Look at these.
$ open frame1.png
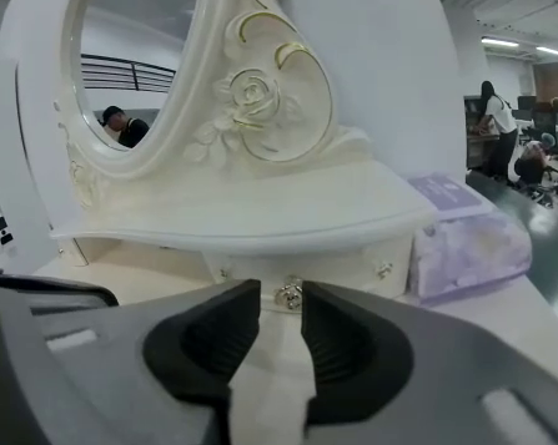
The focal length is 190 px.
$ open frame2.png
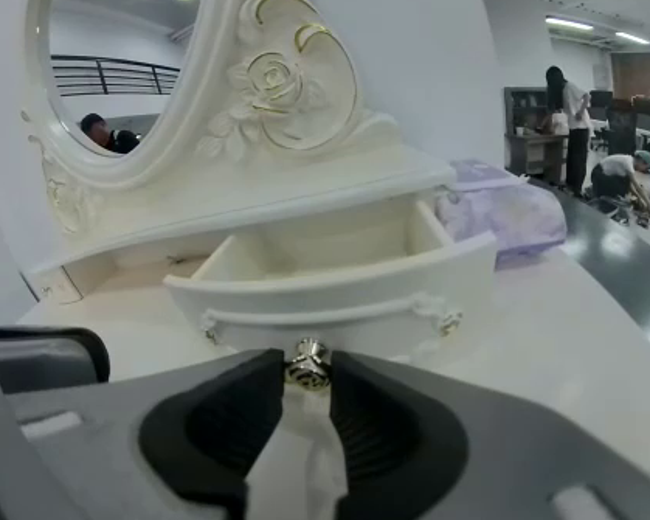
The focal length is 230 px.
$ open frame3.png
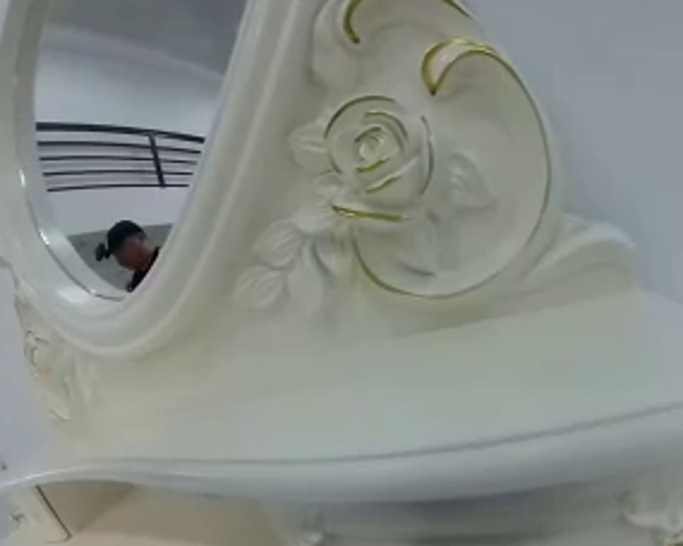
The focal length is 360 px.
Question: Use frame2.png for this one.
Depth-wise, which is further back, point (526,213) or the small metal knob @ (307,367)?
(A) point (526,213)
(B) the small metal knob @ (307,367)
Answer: A

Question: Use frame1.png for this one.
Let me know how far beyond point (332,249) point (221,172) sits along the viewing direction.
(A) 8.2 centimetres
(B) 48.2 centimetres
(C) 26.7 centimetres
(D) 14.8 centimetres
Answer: D

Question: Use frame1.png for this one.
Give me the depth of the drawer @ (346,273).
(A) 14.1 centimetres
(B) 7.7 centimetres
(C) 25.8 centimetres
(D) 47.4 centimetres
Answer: A

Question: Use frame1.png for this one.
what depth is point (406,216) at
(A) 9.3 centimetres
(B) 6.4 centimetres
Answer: A

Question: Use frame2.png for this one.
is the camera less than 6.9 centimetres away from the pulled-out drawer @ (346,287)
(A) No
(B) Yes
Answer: A

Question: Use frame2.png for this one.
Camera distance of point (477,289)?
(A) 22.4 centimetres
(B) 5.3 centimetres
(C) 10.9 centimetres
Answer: C

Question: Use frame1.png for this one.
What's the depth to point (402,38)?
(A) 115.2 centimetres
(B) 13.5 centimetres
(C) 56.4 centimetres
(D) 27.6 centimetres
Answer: B

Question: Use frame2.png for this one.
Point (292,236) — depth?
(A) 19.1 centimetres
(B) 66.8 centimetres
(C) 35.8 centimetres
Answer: A

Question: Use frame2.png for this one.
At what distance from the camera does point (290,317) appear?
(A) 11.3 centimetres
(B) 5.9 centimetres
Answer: A

